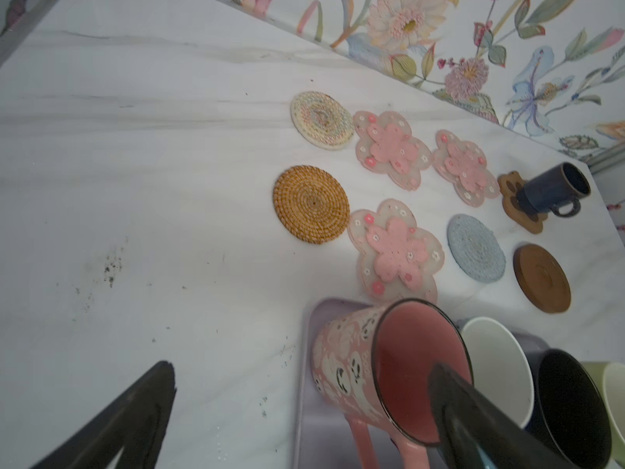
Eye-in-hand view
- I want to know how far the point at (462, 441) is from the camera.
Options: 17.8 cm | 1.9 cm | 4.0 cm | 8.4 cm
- 8.4 cm
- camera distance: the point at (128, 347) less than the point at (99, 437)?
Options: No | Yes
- No
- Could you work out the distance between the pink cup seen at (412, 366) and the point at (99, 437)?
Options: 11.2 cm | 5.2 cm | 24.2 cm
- 24.2 cm
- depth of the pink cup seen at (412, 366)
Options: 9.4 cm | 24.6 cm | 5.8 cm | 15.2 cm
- 24.6 cm
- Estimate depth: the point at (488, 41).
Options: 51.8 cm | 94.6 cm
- 51.8 cm
